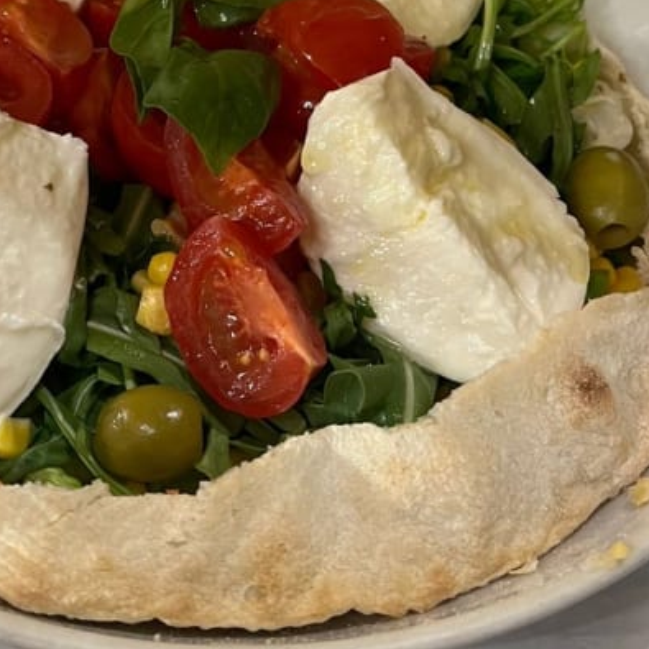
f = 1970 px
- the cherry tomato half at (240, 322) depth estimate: 47.5 centimetres
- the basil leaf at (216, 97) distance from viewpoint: 49.4 centimetres
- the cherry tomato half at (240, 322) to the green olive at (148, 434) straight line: 3.5 centimetres
